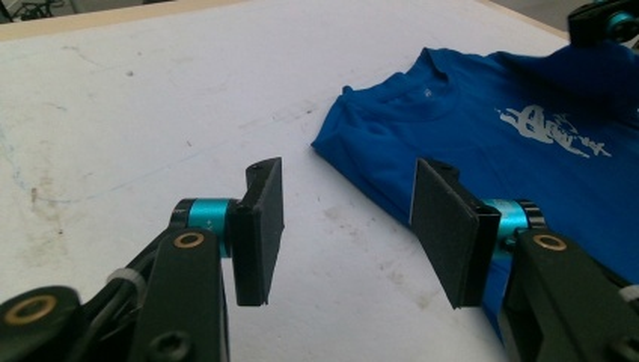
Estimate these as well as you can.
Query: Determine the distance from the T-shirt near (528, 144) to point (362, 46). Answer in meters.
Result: Approximately 0.202m
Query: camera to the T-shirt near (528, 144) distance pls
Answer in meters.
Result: Approximately 0.268m
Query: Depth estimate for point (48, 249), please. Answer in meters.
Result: Approximately 0.156m
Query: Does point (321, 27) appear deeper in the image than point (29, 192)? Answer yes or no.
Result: Yes
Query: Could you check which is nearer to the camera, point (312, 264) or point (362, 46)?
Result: Point (312, 264)
